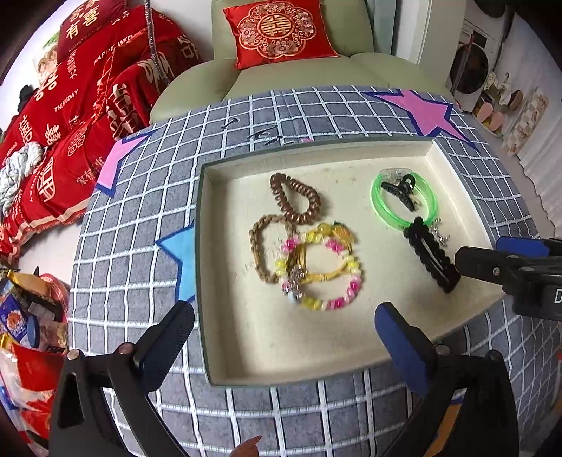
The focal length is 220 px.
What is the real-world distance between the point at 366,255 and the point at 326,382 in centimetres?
11.7

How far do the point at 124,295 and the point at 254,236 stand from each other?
6.55 inches

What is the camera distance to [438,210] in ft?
0.66

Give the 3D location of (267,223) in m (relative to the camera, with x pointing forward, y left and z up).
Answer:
(0.208, 0.016, 0.016)

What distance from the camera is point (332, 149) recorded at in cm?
22.0

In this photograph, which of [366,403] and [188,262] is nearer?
[366,403]

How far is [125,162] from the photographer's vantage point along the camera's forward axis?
28.8cm

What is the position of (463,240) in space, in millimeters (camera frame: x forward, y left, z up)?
(185, -205, 0)

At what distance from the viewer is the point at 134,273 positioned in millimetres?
200

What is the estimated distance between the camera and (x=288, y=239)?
0.606 ft

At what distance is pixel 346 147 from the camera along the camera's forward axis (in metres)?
0.22

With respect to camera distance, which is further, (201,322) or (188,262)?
(188,262)

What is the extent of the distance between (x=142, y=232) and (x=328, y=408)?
0.27 m

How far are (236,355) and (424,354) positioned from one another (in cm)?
14.5

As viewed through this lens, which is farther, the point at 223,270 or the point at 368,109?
the point at 368,109

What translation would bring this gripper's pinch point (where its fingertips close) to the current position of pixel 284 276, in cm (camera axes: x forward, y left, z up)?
(4.6, -0.1, 0.6)

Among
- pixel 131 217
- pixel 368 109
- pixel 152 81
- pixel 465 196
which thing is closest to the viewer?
pixel 465 196

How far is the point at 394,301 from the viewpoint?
169 millimetres

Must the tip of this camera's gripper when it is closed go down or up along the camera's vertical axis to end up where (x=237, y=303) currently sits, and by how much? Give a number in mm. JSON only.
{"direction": "down", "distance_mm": 20}

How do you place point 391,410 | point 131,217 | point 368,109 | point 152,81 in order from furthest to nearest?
point 152,81
point 368,109
point 131,217
point 391,410

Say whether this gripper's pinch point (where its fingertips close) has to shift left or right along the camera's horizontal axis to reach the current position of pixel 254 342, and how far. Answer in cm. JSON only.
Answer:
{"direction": "left", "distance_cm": 2.4}

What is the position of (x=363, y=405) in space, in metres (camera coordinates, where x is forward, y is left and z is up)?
(0.135, -0.067, -0.140)

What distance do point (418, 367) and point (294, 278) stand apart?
0.12m

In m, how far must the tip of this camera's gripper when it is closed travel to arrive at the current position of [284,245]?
0.06

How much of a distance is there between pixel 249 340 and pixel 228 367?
1.21 inches

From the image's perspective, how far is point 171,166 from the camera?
26.2 cm

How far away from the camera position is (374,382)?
0.14 meters
